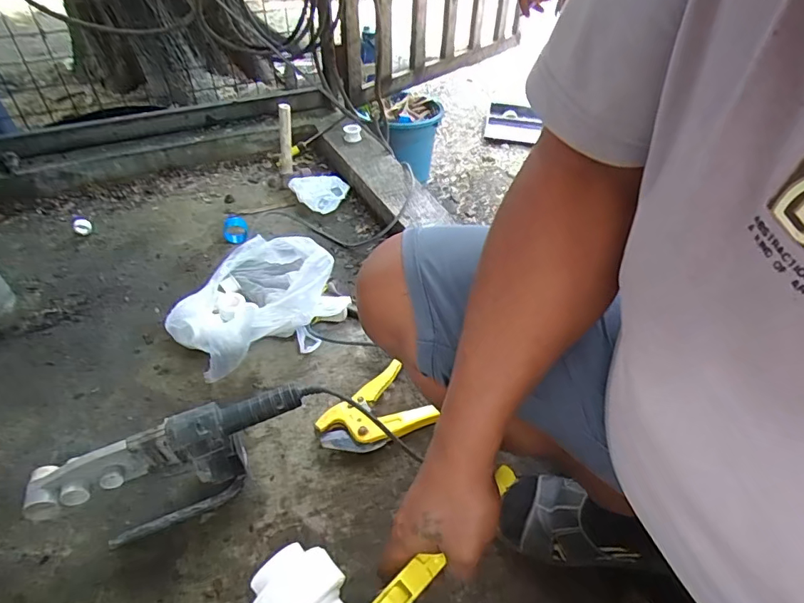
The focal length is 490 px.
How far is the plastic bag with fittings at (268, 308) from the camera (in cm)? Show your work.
Opposite edges: (180, 345), (314, 240)
Actual size across the view ~ 29.0 cm
Size in the image = sqrt((314 - 180)**2 + (345 - 240)**2) = 170 px
Distance = focal length * actual size / size in the image = 490 * 29.0 / 170 = 83.6 cm
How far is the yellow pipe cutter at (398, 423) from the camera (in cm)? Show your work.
Opposite edges: (315, 432), (402, 367)
Actual size across the view ~ 16.4 cm
Size in the image = sqrt((402 - 315)**2 + (432 - 367)**2) = 109 px
Distance = focal length * actual size / size in the image = 490 * 16.4 / 109 = 73.7 cm
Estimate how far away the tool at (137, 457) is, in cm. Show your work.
Opposite edges: (22, 514), (302, 404)
Actual size across the view ~ 37.8 cm
Size in the image = sqrt((302 - 22)**2 + (514 - 404)**2) = 301 px
Distance = focal length * actual size / size in the image = 490 * 37.8 / 301 = 61.5 cm
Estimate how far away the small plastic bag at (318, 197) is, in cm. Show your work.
Opposite edges: (287, 186), (349, 186)
Actual size across the view ~ 14.9 cm
Size in the image = 349 - 287 = 62 px
Distance = focal length * actual size / size in the image = 490 * 14.9 / 62 = 117.8 cm
